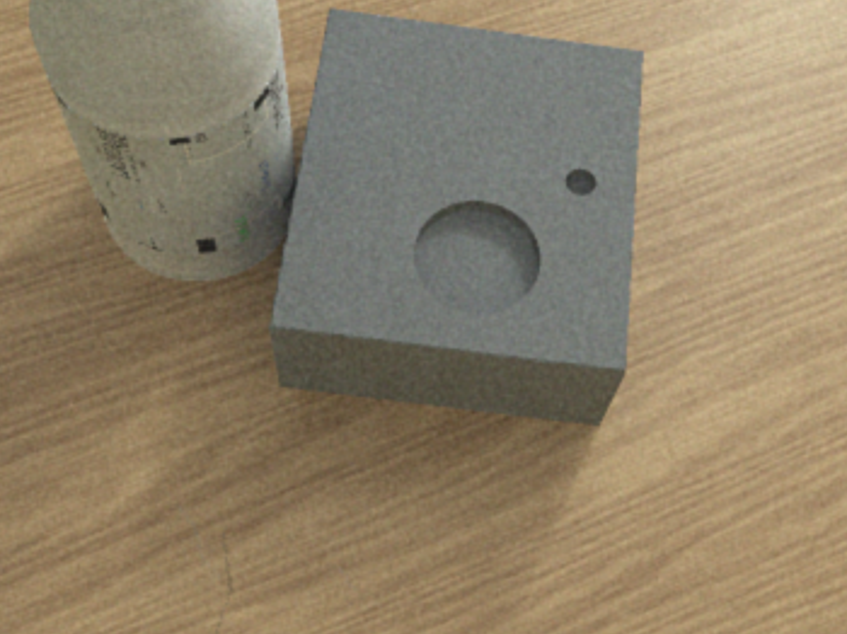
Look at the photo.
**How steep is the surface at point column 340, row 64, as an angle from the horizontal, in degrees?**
0

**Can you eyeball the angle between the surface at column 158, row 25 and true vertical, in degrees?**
30

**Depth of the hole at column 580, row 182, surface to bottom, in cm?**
0.4

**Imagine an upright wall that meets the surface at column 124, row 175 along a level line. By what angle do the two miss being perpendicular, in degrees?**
90

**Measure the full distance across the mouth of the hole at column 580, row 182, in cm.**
0.8

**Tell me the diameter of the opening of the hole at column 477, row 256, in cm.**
3.0

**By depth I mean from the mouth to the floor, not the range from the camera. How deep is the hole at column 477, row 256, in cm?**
0.5

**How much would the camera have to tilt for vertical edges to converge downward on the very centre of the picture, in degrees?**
25

